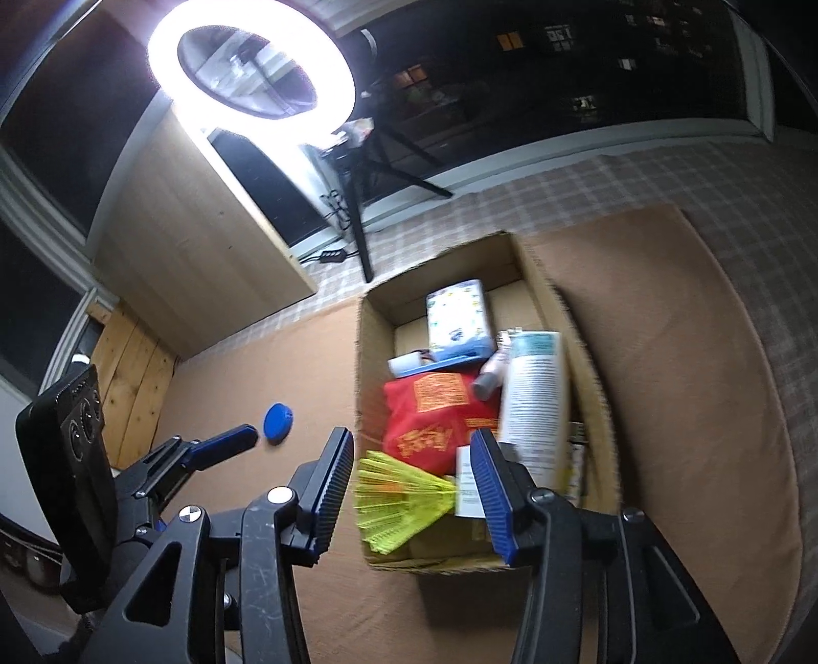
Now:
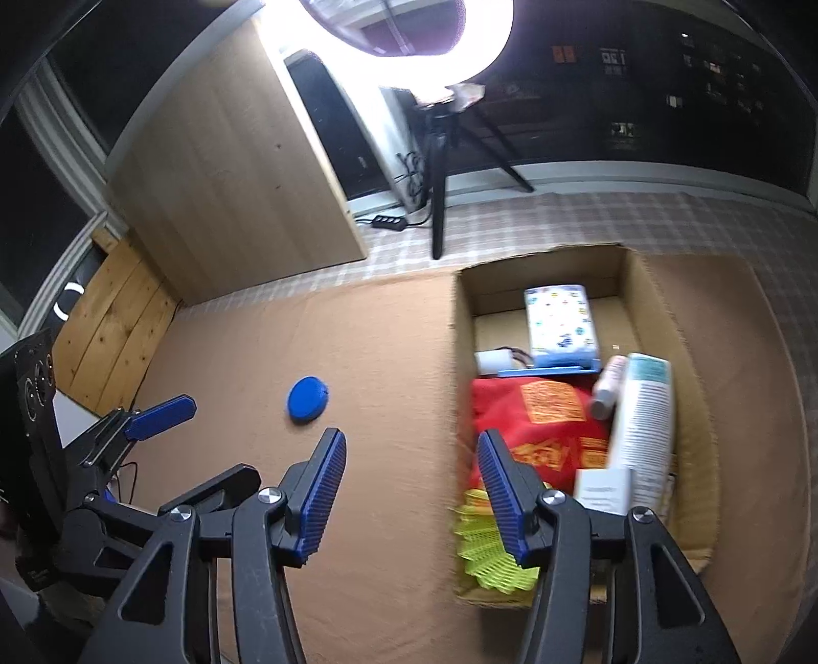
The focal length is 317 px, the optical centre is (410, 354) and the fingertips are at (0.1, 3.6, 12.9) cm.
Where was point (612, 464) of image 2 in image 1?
[501, 440]
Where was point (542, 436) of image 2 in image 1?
[426, 422]
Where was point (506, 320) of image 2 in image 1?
[420, 325]
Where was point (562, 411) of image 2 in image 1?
[445, 398]
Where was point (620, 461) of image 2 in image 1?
[506, 437]
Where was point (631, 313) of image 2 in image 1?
[533, 293]
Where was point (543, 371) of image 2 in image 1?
[436, 365]
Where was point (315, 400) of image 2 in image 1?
[282, 422]
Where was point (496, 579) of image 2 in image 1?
[385, 544]
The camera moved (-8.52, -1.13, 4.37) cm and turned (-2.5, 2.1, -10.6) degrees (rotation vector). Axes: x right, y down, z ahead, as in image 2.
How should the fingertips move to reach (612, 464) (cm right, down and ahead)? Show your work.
Match in image 1: (501, 440)
Lens distortion: too large to triangulate
Depth ≈ 15.7 cm
Right of the camera ≈ 12.5 cm
Down from the camera ≈ 6.8 cm
From the fingertips = (right, down, depth) - fingertips = (12.5, 6.8, 15.7) - (0.1, 3.6, 12.9) = (12.4, 3.2, 2.8) cm
If I closed now, would that point be between the fingertips? no
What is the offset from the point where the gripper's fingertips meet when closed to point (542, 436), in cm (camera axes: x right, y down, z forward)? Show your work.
Match in image 1: (426, 422)
Lens distortion: too large to triangulate
Depth ≈ 17.7 cm
Right of the camera ≈ 8.1 cm
Down from the camera ≈ 5.0 cm
From the fingertips = (right, down, depth) - fingertips = (8.1, 5.0, 17.7) - (0.1, 3.6, 12.9) = (8.0, 1.4, 4.8) cm
If I closed now, would that point be between the fingertips? no
